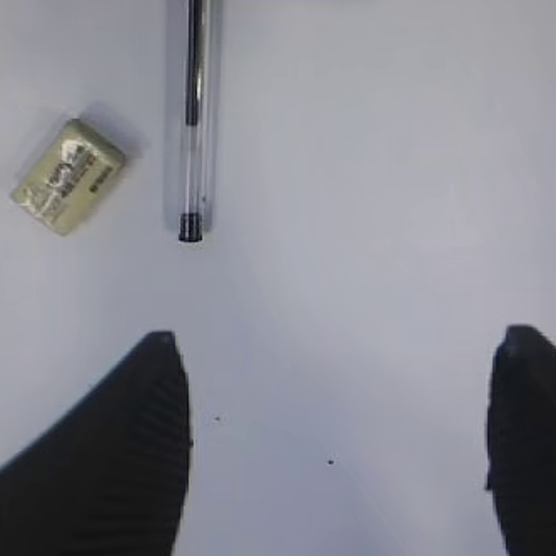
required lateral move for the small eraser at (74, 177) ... left
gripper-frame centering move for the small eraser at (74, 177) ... left 8.1 cm and down 3.5 cm
